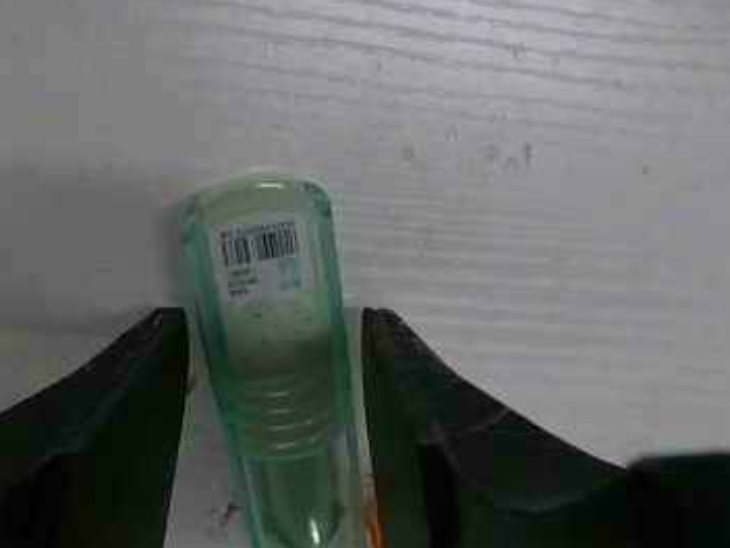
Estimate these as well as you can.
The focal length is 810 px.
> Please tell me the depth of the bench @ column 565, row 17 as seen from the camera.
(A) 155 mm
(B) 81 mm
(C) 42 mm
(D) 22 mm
A
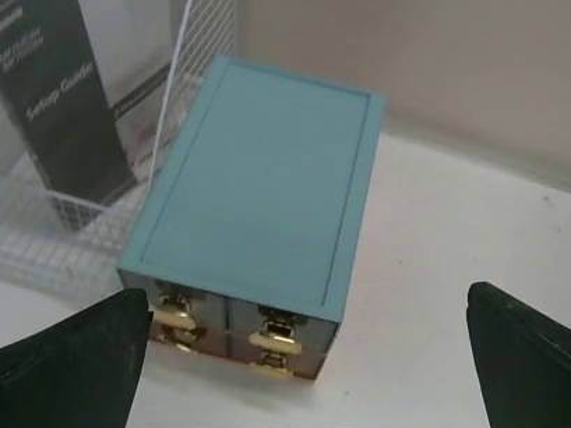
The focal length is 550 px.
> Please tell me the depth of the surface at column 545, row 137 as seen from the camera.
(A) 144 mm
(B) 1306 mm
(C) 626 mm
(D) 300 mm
C
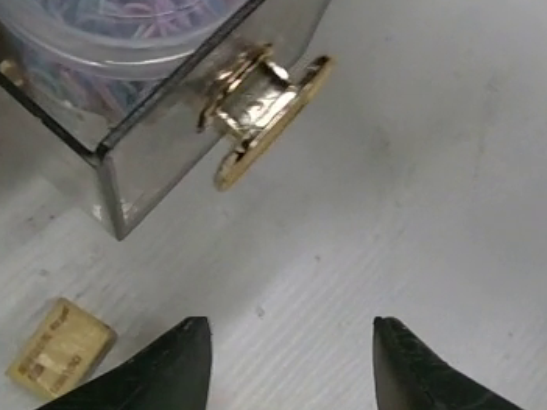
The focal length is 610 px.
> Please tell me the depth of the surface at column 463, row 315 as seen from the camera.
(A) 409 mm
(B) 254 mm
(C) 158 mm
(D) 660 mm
B
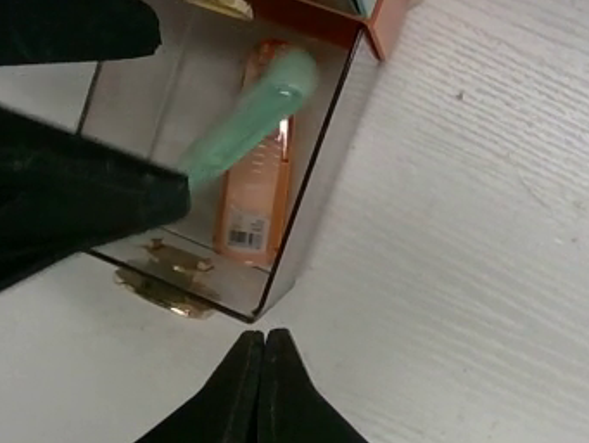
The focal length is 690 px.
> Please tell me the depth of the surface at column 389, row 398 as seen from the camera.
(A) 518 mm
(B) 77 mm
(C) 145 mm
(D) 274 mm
D
